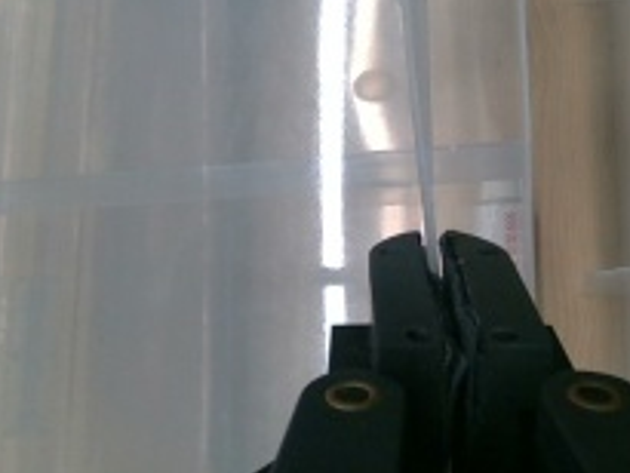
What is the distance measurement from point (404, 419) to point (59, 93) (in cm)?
32.1

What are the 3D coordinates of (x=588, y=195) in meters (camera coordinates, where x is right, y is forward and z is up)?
(0.108, 0.256, 0.016)

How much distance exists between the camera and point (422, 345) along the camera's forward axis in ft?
0.266

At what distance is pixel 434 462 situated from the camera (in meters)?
0.079

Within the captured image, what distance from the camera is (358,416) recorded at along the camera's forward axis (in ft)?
0.230

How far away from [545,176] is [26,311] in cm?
25.3

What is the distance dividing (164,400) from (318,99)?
0.151 meters

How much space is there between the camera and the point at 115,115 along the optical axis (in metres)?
0.333

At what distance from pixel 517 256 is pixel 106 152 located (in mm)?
203

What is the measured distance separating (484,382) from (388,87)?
0.225 metres

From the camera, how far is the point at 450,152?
10.62 inches

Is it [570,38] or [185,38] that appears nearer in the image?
[570,38]

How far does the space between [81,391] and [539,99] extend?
245mm

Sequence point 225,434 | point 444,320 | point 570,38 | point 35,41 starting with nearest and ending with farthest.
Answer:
point 444,320, point 570,38, point 225,434, point 35,41

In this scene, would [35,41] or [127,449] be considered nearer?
[127,449]

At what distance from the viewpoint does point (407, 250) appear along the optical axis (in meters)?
0.116

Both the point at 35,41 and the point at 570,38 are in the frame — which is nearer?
the point at 570,38

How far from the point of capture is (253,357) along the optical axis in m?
0.292

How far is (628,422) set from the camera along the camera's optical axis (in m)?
0.065

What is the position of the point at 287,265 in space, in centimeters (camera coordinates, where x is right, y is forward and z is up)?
(-1.1, 29.2, -1.3)

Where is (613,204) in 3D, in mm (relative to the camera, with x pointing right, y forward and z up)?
(117, 253, 13)

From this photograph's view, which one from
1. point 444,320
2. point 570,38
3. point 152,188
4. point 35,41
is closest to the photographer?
point 444,320

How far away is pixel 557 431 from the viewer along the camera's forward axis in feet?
0.213
